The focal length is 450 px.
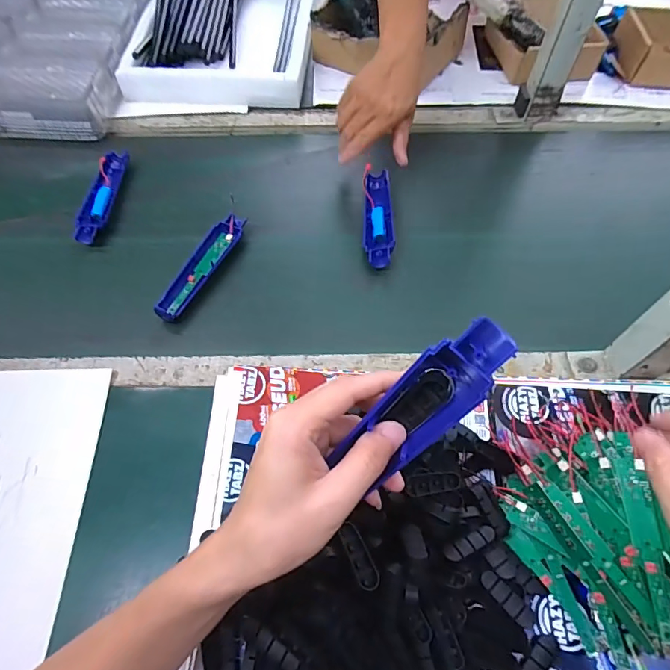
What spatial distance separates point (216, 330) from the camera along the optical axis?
1.829ft

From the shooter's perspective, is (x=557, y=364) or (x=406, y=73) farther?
(x=406, y=73)

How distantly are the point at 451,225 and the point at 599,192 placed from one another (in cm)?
21.2

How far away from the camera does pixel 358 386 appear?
255mm

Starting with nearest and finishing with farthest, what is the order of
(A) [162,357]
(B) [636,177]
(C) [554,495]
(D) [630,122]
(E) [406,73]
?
(C) [554,495], (A) [162,357], (E) [406,73], (B) [636,177], (D) [630,122]

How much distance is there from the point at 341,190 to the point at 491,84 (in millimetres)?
329

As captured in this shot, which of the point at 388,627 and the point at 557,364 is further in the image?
the point at 557,364

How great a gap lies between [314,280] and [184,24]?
51.8cm

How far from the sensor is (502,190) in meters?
0.70

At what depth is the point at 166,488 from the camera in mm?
421

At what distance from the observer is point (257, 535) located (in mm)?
227

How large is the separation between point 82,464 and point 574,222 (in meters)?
0.70

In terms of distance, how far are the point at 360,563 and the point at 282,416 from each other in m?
0.15

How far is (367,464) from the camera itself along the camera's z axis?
0.25m

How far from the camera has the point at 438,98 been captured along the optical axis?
755 millimetres

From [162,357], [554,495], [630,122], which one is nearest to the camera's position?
[554,495]

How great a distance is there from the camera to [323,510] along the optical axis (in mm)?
232

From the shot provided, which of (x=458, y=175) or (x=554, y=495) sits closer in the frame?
(x=554, y=495)

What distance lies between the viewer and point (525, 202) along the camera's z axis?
0.69m

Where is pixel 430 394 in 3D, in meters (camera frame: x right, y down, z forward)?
(0.055, 0.035, 0.262)

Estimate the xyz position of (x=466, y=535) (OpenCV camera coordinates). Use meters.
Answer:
(0.109, 0.168, 0.368)

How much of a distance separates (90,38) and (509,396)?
0.89 metres

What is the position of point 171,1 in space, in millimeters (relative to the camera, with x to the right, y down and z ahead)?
(-285, -576, 807)
